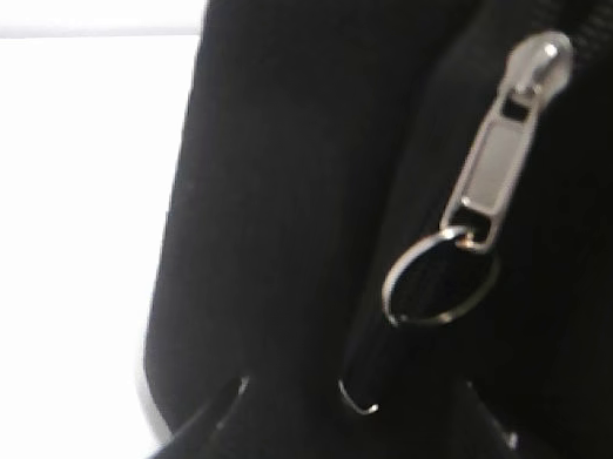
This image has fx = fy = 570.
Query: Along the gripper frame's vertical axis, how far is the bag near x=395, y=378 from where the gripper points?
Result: 1.1 centimetres up
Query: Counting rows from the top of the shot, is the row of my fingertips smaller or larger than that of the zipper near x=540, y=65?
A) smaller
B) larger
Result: B
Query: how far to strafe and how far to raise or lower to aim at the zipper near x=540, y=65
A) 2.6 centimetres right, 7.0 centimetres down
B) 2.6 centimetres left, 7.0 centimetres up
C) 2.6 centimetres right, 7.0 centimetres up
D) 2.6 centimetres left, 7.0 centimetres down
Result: C
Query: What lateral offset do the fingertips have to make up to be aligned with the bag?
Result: 0.8 centimetres right
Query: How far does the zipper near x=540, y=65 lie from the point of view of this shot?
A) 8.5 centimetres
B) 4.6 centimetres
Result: A
